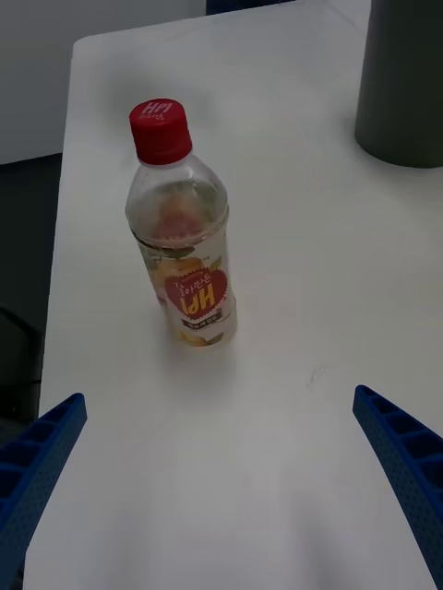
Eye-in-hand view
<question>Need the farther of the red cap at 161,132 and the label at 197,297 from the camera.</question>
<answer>The label</answer>
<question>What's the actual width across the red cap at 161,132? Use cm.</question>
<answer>Approx. 2.9 cm</answer>
